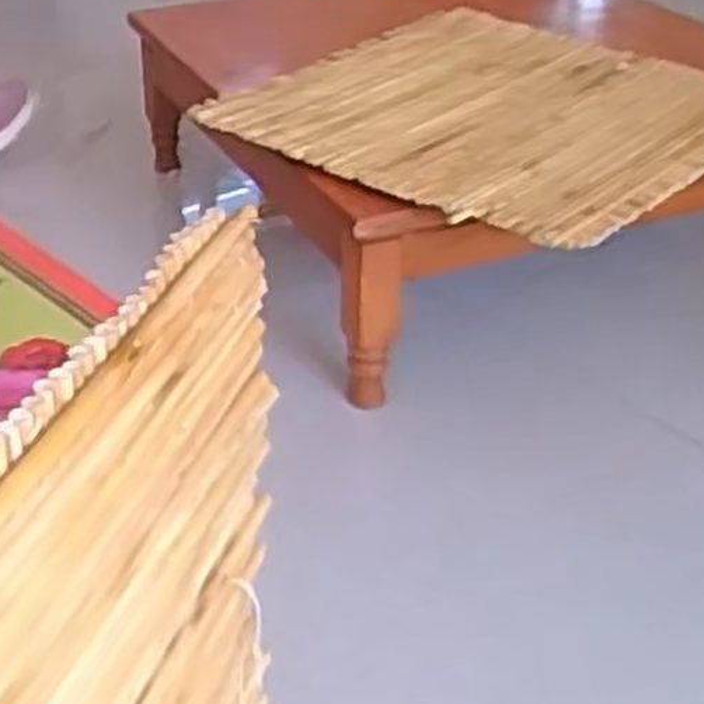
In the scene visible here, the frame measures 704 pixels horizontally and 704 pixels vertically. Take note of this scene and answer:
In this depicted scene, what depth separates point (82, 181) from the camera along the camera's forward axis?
1708 millimetres

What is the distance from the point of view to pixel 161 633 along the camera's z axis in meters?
0.447

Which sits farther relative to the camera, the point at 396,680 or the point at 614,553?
the point at 614,553

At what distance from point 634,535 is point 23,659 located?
736mm

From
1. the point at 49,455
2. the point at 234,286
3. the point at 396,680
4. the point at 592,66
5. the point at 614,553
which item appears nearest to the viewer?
the point at 49,455

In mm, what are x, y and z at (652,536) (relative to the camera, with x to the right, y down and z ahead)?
(259, 159, 986)

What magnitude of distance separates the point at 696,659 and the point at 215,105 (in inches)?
27.22

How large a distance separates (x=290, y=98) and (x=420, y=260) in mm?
246

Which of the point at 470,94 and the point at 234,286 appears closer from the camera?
the point at 234,286

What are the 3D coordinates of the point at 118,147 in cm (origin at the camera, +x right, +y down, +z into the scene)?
(-36.2, -31.7, 169.0)

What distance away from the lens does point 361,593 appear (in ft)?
3.073

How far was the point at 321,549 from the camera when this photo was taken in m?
0.974

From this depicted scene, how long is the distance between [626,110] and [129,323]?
0.885 m

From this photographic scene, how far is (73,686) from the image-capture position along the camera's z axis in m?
0.377

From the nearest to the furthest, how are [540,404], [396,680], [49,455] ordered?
[49,455], [396,680], [540,404]

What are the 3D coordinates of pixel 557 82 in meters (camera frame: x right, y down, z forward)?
(0.224, -0.296, 1.221)

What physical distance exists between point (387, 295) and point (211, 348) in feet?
2.021

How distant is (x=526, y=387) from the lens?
3.718 feet

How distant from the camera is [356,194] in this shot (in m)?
1.006

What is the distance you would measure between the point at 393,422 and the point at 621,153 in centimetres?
34.1

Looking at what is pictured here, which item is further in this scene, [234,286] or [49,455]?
[234,286]

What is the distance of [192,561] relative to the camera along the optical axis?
465 millimetres

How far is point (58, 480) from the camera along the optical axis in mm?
339
